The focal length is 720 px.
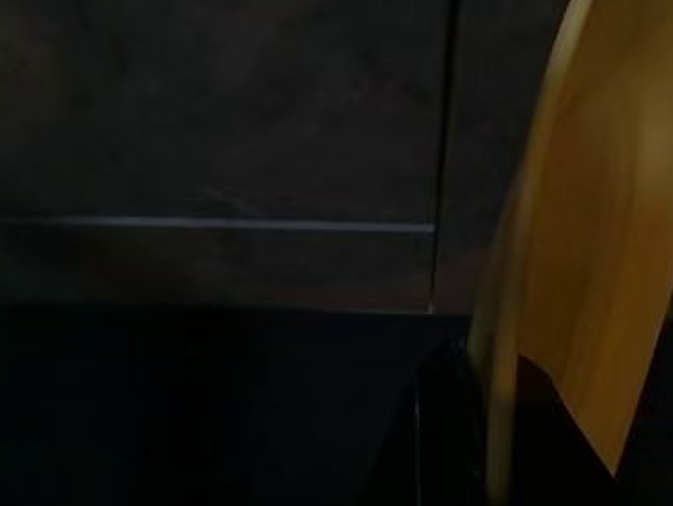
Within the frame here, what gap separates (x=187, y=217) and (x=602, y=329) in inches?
11.02

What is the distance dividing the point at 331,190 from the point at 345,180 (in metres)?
0.02

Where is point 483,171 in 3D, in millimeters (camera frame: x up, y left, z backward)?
(38, -68, -325)

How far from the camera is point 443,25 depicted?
0.22 meters

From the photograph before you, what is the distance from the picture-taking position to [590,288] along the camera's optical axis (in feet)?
0.63

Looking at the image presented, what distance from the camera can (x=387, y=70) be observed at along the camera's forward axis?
0.25m

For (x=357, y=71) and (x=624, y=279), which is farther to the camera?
(x=357, y=71)

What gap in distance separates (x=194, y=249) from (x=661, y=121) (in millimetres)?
362

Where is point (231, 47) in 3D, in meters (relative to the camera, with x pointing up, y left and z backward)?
(0.069, 0.035, -0.243)

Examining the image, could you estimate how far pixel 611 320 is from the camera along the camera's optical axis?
0.660ft

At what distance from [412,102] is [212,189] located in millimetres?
141

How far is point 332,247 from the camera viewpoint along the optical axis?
46.6cm

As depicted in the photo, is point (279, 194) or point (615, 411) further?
point (279, 194)

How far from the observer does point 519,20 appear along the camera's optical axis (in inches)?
8.46

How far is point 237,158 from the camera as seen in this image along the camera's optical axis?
1.094 ft

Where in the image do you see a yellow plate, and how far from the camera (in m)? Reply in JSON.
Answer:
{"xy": [624, 148], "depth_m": 0.183}

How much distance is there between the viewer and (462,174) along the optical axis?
33.1cm

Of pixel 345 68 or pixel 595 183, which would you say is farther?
pixel 345 68
